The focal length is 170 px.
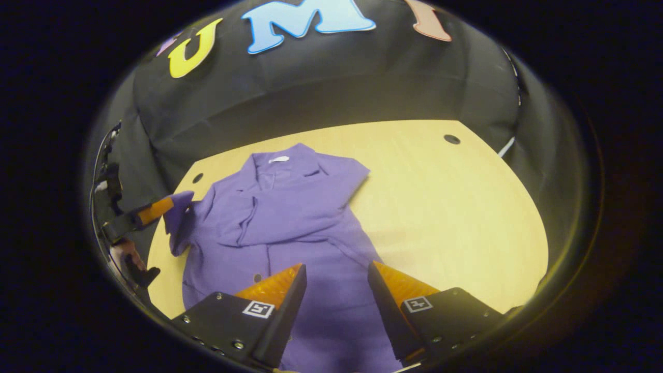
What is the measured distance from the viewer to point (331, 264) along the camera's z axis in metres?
0.214

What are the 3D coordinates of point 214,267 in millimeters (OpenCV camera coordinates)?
(-224, 164, 225)

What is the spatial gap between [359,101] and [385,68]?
15.5 centimetres

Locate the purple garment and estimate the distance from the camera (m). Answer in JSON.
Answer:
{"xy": [290, 217], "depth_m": 0.260}

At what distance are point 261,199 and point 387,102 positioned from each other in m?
0.482

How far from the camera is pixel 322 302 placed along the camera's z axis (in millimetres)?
174

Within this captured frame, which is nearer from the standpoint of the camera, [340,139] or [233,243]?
[233,243]

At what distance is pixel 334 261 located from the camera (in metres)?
0.216

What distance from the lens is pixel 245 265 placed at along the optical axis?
22.5cm

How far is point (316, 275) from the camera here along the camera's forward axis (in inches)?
8.07

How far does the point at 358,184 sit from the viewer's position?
291 mm

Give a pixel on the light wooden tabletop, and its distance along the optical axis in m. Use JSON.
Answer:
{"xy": [445, 207], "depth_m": 0.249}

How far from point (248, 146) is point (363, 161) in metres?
0.432

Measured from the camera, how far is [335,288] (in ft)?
0.615

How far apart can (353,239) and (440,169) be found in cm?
26.5

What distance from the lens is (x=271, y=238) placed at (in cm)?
24.7

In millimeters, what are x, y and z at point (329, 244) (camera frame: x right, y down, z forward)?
(-5, 91, 235)

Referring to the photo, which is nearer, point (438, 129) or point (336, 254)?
point (336, 254)

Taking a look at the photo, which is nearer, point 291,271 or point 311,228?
point 291,271
